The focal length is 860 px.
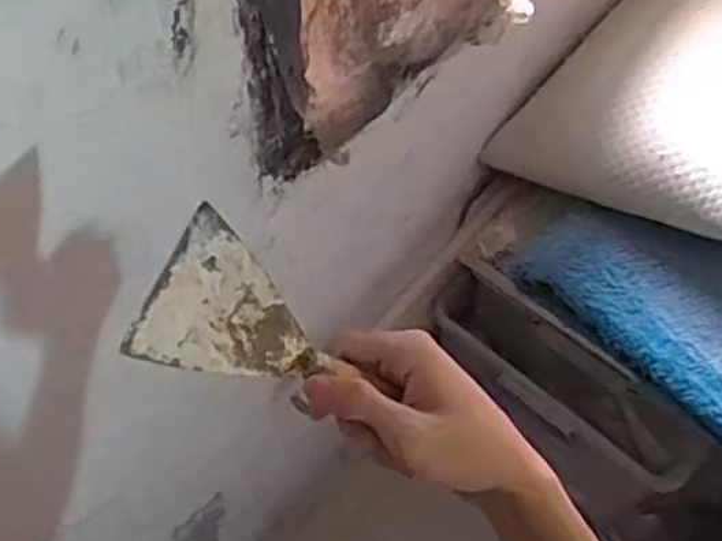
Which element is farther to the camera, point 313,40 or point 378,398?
point 313,40

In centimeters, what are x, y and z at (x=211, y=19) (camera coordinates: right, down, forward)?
(-10.1, -16.9, 56.0)

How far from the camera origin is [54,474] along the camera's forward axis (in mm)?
751

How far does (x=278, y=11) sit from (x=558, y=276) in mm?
596

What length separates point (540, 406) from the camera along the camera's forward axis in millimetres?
1330

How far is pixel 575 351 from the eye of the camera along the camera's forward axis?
4.166 ft

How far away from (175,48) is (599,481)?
1263 millimetres

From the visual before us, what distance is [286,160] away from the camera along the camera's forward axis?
0.74 m

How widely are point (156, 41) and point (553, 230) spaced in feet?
2.33

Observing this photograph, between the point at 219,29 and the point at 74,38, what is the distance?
124mm

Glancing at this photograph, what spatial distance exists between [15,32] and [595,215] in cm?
84.3

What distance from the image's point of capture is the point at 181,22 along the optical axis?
1.775 ft

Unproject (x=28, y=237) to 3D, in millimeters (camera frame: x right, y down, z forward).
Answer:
(-215, -22, 540)

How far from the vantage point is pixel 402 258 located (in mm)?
1148

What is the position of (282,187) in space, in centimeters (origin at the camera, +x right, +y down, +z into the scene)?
(-7.1, -7.4, 75.8)

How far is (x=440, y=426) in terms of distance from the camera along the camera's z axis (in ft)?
1.46

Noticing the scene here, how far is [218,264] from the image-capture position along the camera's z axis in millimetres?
450

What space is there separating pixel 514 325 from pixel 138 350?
1.03 m

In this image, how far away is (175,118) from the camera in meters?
0.59
